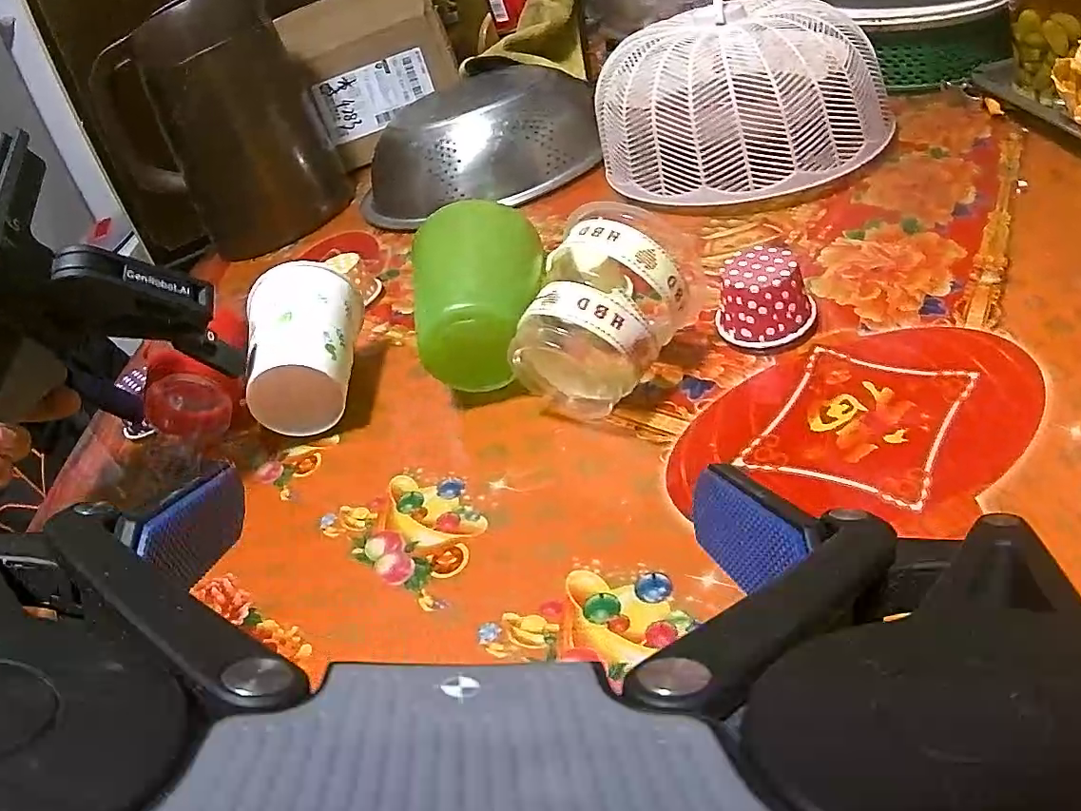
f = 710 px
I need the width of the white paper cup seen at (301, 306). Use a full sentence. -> The white paper cup seen at (301, 306) is approximately 2.2 inches in width.
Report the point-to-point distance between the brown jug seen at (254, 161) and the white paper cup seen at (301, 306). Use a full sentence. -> Measured in 3D, the distance from the brown jug seen at (254, 161) to the white paper cup seen at (301, 306) is 12.4 inches.
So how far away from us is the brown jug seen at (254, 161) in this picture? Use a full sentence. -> From the viewpoint of this photo, the brown jug seen at (254, 161) is 25.4 inches away.
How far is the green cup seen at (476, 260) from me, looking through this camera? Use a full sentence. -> As far as I can tell, the green cup seen at (476, 260) is 13.7 inches from the camera.
